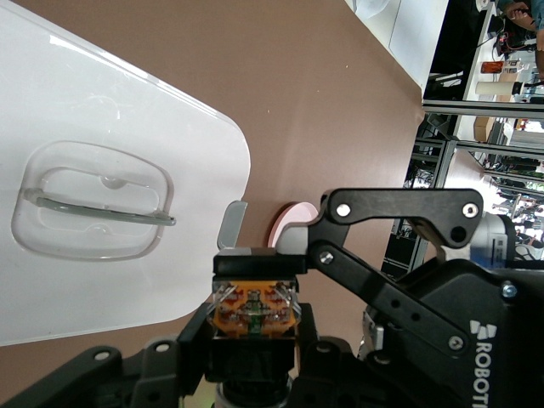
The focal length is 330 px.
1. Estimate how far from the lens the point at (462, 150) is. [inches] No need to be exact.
Depth: 72in.
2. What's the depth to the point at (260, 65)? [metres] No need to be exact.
The depth is 0.57m.
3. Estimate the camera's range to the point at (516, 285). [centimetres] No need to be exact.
Roughly 12cm from the viewpoint.
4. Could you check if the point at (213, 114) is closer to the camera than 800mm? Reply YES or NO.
YES
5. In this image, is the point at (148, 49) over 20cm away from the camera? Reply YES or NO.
YES
